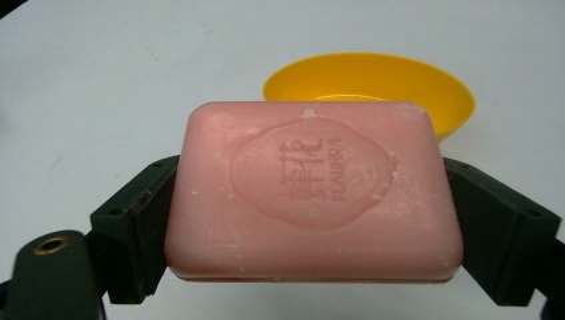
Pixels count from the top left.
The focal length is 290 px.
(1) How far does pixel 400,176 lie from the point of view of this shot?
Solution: Estimated at 75 mm.
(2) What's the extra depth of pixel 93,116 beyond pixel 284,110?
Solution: It's 206 mm deeper.
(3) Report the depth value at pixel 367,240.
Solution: It's 69 mm away.
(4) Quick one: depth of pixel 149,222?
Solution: I'd estimate 69 mm.
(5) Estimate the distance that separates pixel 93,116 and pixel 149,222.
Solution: Roughly 278 mm in a straight line.
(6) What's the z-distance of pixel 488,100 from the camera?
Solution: 233 mm.
